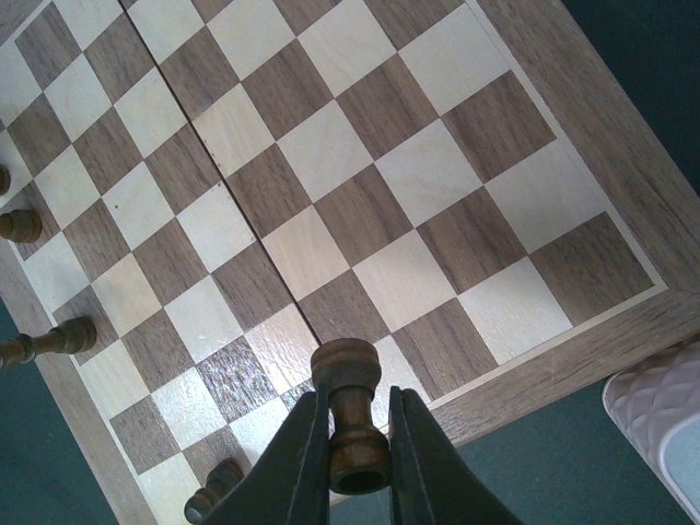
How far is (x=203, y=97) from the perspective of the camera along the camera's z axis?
184 millimetres

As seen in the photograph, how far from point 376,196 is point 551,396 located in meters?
0.099

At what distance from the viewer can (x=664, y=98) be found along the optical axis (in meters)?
0.163

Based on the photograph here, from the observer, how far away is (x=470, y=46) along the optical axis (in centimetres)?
15.7

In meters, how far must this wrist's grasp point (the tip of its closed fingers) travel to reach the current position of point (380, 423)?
0.085

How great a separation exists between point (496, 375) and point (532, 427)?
42mm

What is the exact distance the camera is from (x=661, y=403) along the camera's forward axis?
0.138 m

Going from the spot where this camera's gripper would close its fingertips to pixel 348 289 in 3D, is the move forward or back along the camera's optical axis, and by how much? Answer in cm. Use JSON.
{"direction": "forward", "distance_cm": 7.8}

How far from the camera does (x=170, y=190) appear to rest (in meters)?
0.191

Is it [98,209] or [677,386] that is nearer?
[677,386]

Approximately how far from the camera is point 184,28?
0.185 metres

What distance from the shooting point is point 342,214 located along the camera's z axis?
172 mm

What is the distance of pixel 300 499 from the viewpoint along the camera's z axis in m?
0.055

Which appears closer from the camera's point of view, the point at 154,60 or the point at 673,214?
the point at 673,214

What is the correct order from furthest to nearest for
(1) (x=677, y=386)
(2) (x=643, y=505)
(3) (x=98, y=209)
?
1. (3) (x=98, y=209)
2. (2) (x=643, y=505)
3. (1) (x=677, y=386)

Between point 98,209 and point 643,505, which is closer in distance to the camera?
point 643,505

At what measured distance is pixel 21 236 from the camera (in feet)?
0.677

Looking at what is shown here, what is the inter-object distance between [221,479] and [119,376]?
71mm

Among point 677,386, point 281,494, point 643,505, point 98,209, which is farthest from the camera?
point 98,209

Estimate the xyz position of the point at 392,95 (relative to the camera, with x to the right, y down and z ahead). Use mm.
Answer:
(18, -65, 165)

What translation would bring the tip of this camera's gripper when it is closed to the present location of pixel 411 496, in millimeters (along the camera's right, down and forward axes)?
(7, -1, -36)

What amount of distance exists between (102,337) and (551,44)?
23.0cm

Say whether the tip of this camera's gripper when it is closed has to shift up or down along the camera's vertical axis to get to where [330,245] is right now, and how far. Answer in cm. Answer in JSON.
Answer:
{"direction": "up", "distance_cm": 4.1}

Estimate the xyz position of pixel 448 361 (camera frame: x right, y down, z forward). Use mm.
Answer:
(40, 38, 165)

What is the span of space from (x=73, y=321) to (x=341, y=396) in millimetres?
167

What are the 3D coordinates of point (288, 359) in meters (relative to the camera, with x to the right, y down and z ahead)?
(-0.024, 0.040, 0.182)

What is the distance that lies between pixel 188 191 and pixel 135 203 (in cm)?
2.9
